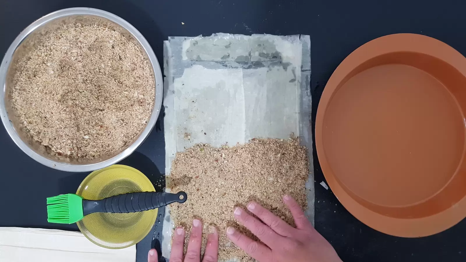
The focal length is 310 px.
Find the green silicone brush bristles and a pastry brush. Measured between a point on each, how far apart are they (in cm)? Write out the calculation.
Green silicone brush bristles: at (65, 209), depth: about 44.0 cm
Pastry brush: at (107, 205), depth: about 43.9 cm
Offset across the image: about 6.0 cm
Depth offset = 44.0 - 43.9 = 0.1 cm
Total distance = sqrt(offset across the image^2 + depth offset^2) = sqrt(6.0^2 + 0.1^2) = 6.0 cm
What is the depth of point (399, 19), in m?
0.520
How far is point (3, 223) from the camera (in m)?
0.506
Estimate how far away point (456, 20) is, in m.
0.518
